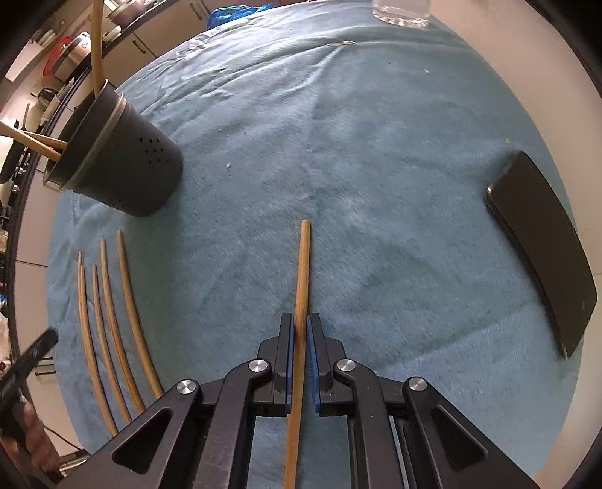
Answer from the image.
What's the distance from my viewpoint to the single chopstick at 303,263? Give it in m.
Along the camera's viewing axis, the single chopstick at 303,263 is 0.131 m out.
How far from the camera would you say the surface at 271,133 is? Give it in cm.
The camera is separated from the surface at 271,133 by 15.3 cm.
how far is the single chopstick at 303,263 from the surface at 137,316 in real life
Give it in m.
The distance separating the surface at 137,316 and the single chopstick at 303,263 is roughly 0.146 m.
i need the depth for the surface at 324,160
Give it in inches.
The camera sees the surface at 324,160 at a depth of 5.5 in.
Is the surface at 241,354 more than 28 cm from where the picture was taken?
no
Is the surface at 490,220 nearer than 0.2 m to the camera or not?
yes
